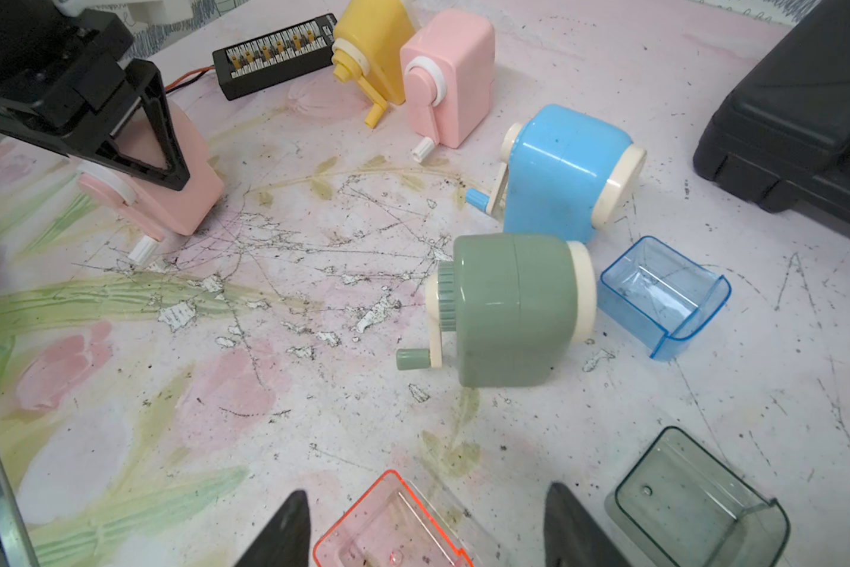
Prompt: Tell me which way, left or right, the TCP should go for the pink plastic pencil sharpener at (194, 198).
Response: Left

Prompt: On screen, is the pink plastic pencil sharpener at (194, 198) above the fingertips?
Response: Yes

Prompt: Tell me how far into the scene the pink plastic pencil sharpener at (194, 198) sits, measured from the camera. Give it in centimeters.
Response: 30.9 centimetres

